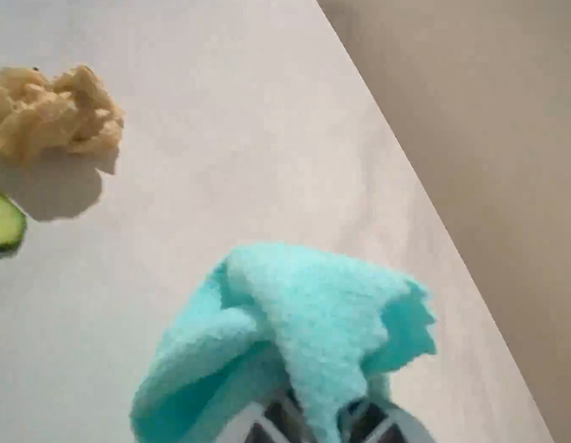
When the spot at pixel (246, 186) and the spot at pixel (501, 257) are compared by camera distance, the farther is the spot at pixel (501, 257).
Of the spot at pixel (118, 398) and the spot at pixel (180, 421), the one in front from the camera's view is the spot at pixel (180, 421).
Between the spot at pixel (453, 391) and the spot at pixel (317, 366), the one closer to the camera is the spot at pixel (317, 366).
